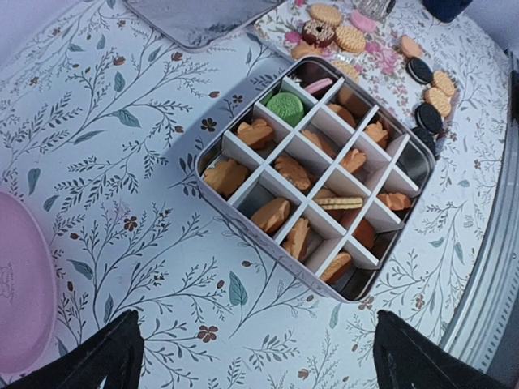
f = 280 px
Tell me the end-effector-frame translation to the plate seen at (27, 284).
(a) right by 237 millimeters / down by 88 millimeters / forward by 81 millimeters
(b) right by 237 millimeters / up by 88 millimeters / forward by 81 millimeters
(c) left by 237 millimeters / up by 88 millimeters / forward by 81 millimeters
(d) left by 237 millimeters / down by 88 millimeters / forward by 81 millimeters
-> (d)
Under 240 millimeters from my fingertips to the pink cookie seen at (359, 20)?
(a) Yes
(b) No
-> (b)
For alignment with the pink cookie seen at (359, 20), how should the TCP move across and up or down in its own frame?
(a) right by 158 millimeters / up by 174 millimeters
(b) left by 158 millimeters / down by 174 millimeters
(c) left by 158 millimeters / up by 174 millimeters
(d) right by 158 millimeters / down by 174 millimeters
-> (a)
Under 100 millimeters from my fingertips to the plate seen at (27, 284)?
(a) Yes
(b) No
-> (b)
